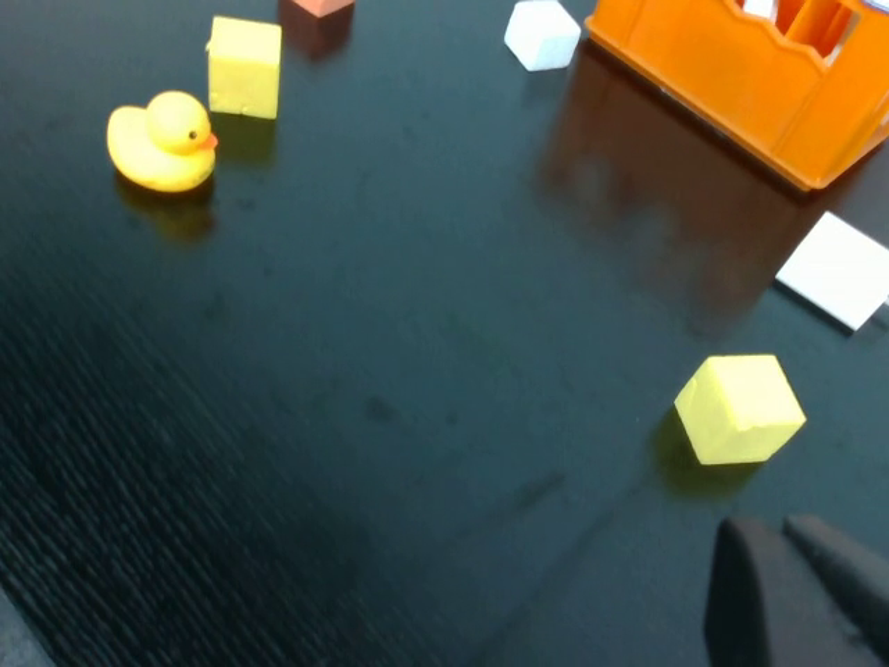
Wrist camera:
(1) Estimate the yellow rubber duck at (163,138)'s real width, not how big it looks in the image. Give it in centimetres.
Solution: roughly 5 centimetres
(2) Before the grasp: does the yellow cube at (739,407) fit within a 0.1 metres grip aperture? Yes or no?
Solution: Yes.
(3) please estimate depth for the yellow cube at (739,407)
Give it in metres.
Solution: 0.36 metres.
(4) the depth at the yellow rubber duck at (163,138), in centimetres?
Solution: Roughly 39 centimetres from the viewpoint.
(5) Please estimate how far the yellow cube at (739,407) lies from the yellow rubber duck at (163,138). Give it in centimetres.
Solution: roughly 29 centimetres
